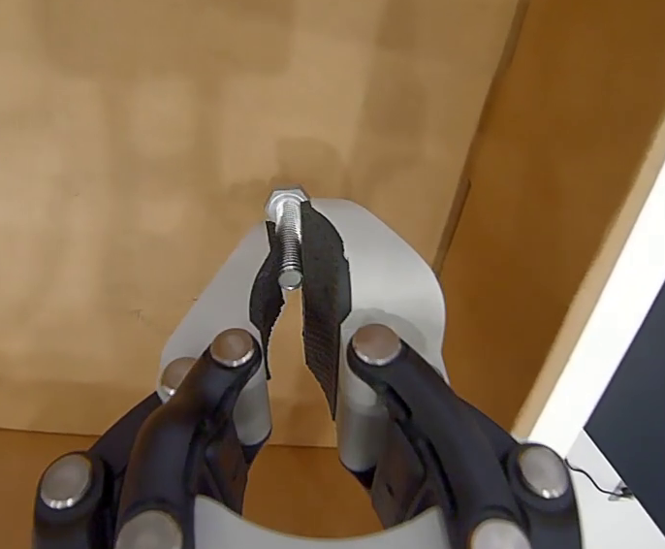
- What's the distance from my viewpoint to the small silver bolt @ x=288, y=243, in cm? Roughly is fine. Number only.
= 13
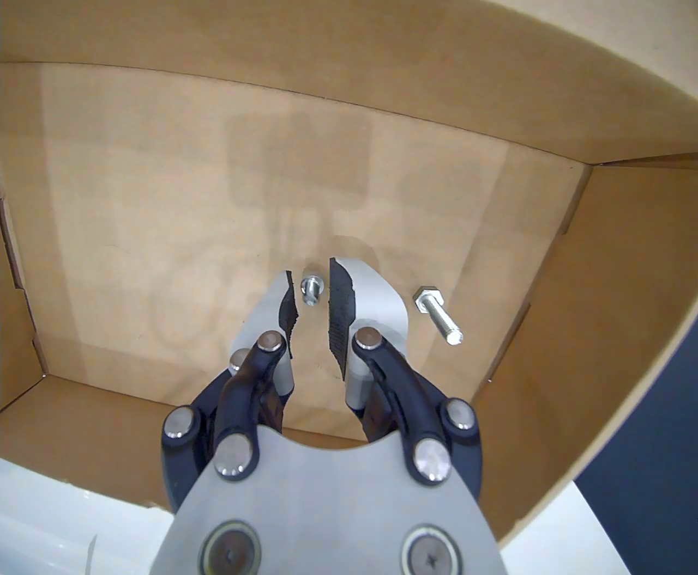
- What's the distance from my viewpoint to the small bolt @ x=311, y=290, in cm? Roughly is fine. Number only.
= 13
